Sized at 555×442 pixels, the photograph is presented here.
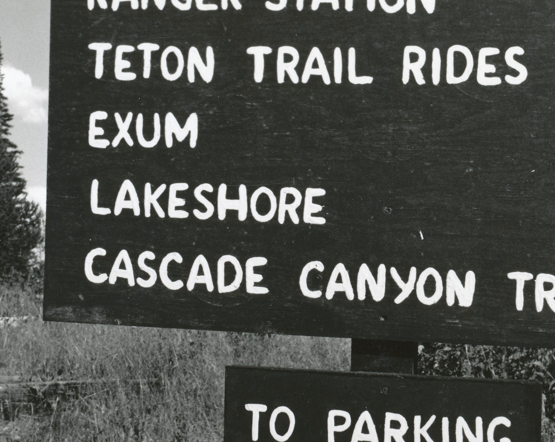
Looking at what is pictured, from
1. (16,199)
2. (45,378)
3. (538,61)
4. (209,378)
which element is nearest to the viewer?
(538,61)

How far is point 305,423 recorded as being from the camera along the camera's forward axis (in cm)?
172

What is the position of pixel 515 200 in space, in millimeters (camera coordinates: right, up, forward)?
(466, 42, 1637)

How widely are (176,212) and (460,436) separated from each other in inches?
28.5

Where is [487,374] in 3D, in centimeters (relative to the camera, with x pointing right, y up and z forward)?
(116, -84, 470)

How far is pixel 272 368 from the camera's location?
1764 mm

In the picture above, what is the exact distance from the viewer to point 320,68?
1.67m

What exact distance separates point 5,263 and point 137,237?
141 feet

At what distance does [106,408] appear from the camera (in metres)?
5.72

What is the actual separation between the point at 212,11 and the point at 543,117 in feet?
2.30

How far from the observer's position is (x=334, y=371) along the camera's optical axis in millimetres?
1635

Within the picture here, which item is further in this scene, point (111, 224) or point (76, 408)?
point (76, 408)

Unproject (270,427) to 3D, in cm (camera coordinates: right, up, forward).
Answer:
(-2, -42, 174)

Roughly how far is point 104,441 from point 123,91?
3.85 metres

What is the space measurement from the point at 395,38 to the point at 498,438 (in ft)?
2.69

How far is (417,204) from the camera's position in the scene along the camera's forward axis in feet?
5.44

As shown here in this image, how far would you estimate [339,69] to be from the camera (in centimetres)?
166

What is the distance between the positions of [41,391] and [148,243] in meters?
4.97

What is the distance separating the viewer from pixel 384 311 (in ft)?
5.49

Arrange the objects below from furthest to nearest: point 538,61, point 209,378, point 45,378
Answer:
point 45,378, point 209,378, point 538,61

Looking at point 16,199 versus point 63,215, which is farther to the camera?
point 16,199

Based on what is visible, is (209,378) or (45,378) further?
(45,378)

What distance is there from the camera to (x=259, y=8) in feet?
5.50
